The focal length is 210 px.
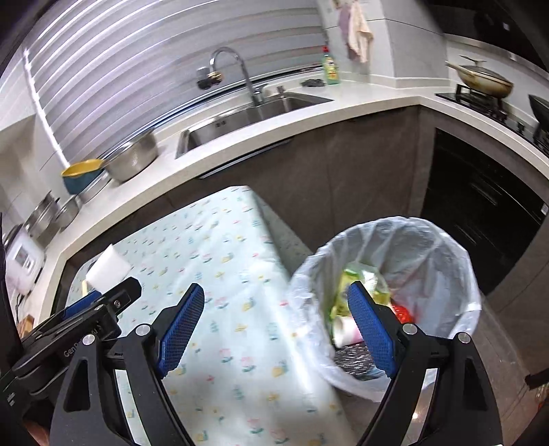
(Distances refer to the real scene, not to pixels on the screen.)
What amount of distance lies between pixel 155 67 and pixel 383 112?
1.057 metres

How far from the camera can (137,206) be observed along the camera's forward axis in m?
0.517

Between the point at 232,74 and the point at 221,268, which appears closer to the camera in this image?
the point at 221,268

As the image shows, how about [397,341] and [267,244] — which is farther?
[267,244]

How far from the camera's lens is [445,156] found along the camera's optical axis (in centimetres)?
65.2

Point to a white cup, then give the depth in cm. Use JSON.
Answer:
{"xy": [343, 331], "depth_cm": 27.7}

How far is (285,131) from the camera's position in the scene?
549 millimetres

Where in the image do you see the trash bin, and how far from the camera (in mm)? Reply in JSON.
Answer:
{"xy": [446, 246], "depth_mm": 231}

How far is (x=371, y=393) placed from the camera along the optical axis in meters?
0.153

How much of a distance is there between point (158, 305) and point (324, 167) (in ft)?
2.058

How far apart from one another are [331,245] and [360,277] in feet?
0.296

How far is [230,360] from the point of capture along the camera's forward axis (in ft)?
0.724

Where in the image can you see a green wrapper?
(343,286)

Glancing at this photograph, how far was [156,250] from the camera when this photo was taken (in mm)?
408

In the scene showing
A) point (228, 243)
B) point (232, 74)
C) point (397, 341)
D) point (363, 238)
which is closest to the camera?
point (397, 341)

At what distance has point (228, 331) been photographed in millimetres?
249

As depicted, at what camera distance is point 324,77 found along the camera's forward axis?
0.910 meters

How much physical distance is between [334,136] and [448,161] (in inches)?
21.40

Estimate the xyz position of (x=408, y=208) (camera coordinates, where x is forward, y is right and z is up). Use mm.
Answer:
(1047, 763, 131)

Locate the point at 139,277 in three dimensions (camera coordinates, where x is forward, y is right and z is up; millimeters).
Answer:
(364, -278, -95)
